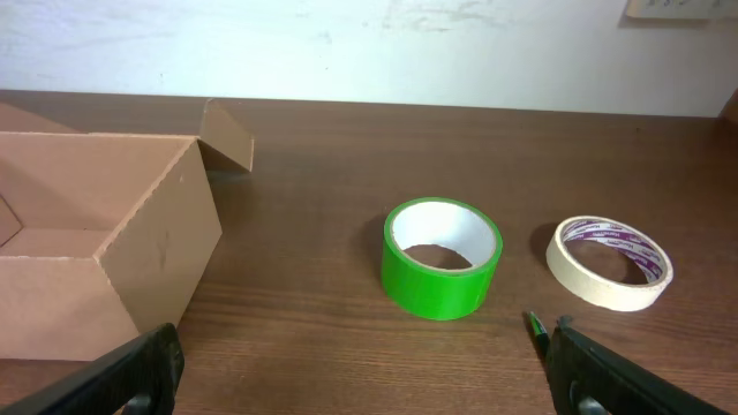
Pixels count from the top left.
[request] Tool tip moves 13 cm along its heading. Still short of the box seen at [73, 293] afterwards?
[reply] no
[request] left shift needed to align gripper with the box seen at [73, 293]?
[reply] yes
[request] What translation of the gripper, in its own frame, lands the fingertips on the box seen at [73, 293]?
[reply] left: 15.9 cm, then down: 5.5 cm, then forward: 9.0 cm
